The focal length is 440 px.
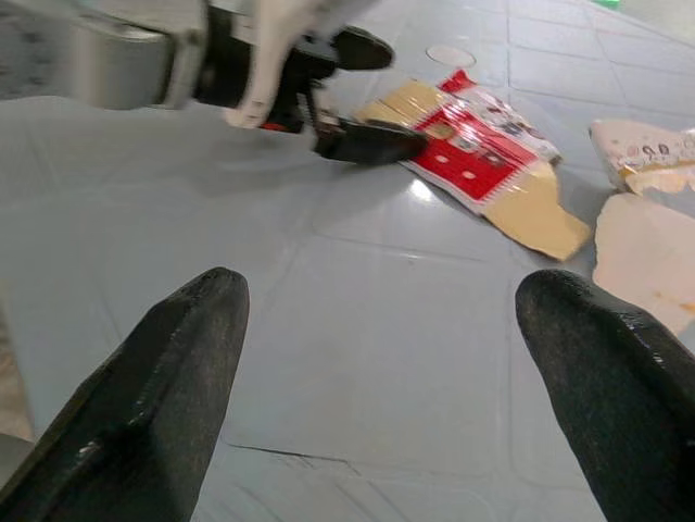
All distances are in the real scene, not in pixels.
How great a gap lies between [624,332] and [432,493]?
100 mm

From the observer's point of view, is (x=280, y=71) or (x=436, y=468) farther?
(x=280, y=71)

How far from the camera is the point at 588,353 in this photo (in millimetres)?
75

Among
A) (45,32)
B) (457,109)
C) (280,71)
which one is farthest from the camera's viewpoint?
(457,109)

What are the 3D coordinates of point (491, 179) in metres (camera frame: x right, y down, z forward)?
(0.089, -0.047, 0.271)

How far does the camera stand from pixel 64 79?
0.201m

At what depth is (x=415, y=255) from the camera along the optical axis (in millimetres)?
221

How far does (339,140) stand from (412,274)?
8.9cm

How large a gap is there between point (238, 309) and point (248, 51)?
17.3 centimetres

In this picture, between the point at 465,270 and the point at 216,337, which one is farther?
the point at 465,270

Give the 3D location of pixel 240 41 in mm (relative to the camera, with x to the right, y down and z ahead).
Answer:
(-53, -107, 220)

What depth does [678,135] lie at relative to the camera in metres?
0.280

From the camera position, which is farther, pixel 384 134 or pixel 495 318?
pixel 384 134

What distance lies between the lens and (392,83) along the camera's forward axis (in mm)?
352

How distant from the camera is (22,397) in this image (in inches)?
5.95

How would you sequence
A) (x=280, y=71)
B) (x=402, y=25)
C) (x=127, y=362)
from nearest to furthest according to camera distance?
(x=127, y=362)
(x=280, y=71)
(x=402, y=25)

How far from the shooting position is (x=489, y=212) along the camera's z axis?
25.0 centimetres

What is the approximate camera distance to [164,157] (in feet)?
0.810

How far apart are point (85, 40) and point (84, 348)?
0.426 ft

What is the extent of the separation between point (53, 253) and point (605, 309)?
0.209m

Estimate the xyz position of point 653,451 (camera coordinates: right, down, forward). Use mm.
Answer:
(43, 27, 61)

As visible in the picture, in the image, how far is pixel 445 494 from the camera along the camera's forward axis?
5.65 inches

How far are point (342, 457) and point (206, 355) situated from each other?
0.094m
